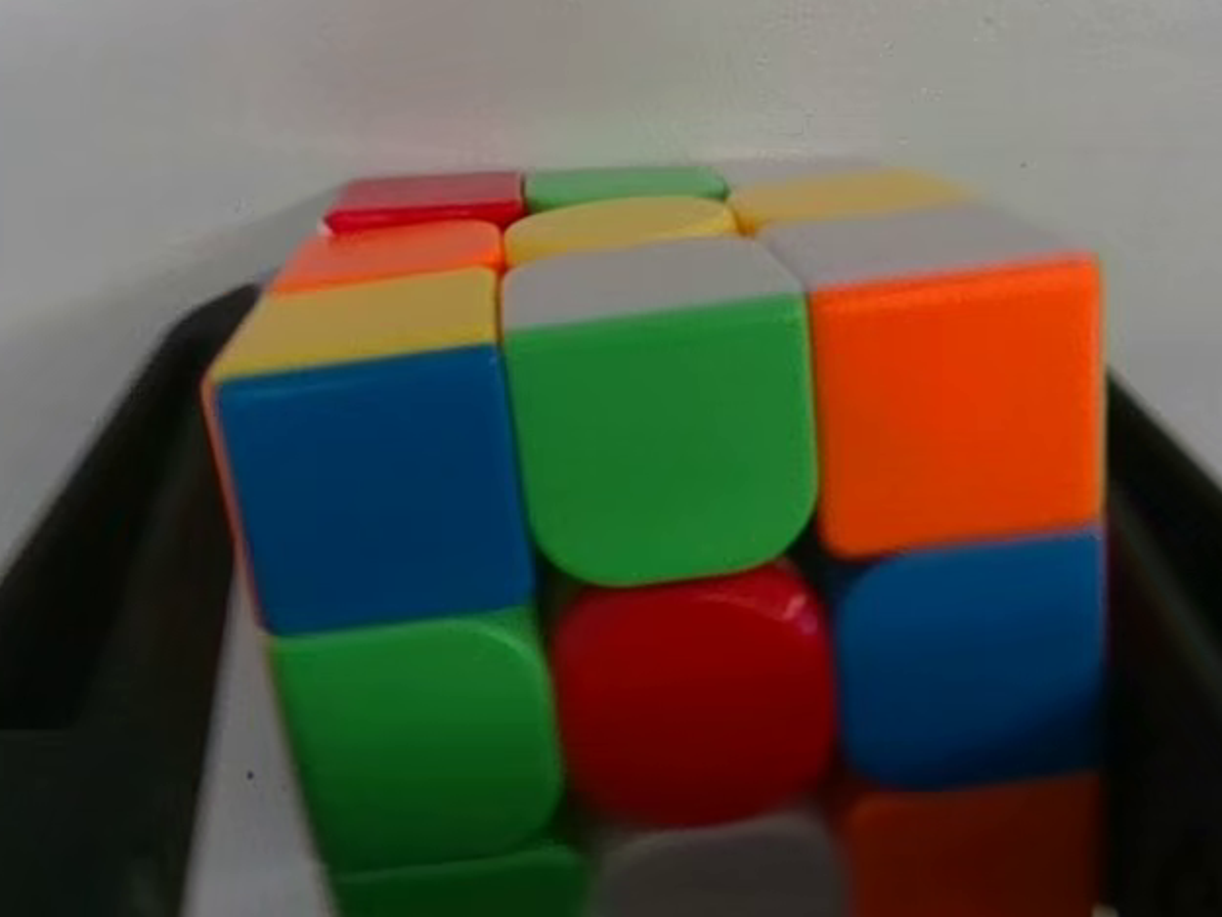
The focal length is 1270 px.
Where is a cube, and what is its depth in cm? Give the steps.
Position in the image: (951, 294)
Endpoints: (816, 391), (1100, 351)
Size in pixels = sqrt((1100 - 816)^2 + (391 - 351)^2) = 287 px
True size: about 1.7 cm
Depth = focal length * true size / size in pixels = 1270 * 1.7 / 287 = 7.5 cm
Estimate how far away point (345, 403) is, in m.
0.08
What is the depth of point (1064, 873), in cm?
8.7
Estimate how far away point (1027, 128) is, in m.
0.13
